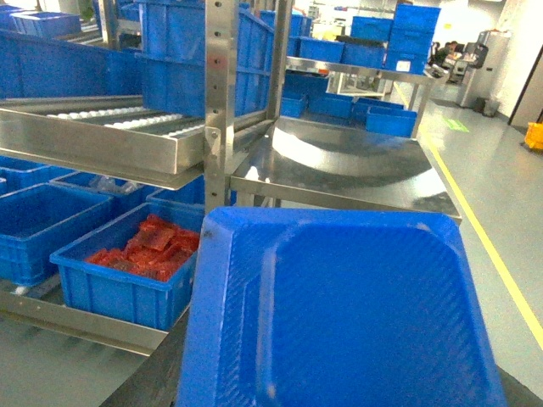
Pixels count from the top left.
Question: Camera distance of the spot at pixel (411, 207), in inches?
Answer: ~31.0 in

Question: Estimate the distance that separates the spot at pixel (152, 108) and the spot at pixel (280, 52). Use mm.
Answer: ~492 mm

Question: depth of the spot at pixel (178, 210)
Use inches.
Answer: ~51.7 in

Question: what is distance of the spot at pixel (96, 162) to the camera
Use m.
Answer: ~0.678 m

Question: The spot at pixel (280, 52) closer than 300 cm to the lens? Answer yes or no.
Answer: yes

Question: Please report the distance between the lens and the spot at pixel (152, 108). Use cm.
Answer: ~113.9 cm

